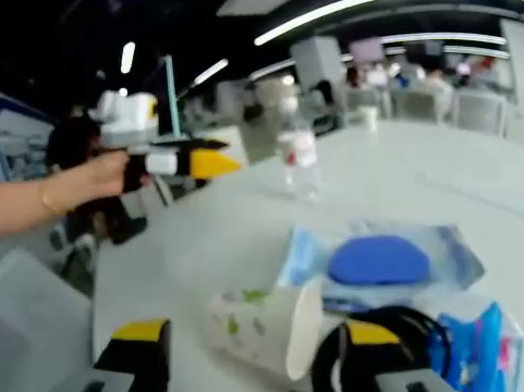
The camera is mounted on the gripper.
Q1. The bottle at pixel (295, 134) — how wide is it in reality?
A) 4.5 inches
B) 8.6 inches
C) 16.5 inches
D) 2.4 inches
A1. D

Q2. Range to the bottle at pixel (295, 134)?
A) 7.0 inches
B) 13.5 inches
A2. B

